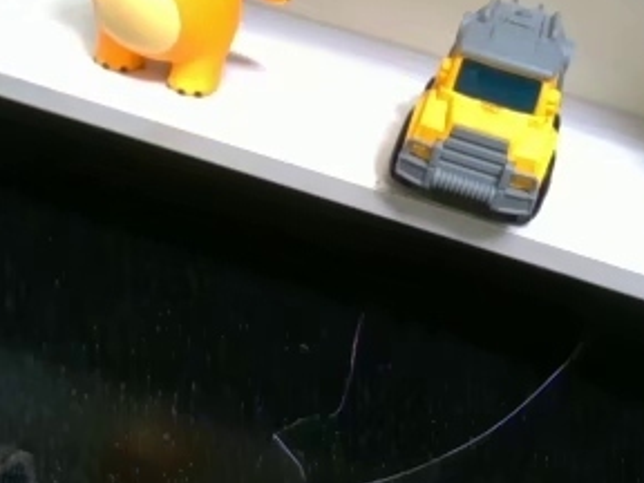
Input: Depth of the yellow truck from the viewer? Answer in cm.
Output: around 26.5cm
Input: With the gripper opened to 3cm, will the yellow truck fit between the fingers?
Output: no
